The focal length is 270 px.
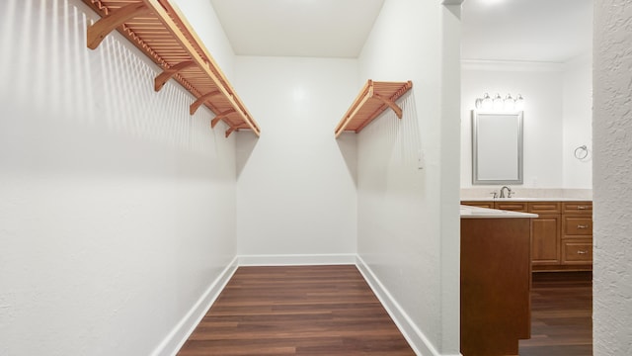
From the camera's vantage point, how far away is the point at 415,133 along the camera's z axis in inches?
75.0

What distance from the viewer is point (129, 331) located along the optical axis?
1.30 metres

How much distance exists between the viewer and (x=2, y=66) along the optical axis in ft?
2.40

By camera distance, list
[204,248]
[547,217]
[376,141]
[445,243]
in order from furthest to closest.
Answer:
1. [547,217]
2. [376,141]
3. [204,248]
4. [445,243]

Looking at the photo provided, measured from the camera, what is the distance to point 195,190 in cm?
216

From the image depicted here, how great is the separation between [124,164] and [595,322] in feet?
5.72

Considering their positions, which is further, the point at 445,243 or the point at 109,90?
the point at 445,243

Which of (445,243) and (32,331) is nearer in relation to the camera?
(32,331)

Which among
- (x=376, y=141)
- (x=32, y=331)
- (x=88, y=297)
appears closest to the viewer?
(x=32, y=331)

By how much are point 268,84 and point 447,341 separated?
352 centimetres

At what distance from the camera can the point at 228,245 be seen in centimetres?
332

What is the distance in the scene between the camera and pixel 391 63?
244 cm

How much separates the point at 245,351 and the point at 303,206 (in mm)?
2196

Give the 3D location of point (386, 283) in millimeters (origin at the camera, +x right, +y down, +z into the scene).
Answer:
(669, 996, 2576)

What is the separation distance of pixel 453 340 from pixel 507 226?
77 cm

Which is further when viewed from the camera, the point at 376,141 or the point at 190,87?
the point at 376,141

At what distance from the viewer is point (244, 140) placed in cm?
382

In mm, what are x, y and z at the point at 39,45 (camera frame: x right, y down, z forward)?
(-861, -411, 848)

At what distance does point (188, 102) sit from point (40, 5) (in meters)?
1.16

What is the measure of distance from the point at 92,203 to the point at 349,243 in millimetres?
3282

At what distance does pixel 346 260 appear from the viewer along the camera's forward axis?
3.90 metres

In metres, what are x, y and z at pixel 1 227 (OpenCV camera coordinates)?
(-0.84, 0.13, 0.73)

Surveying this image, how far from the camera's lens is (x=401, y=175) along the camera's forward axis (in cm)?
218
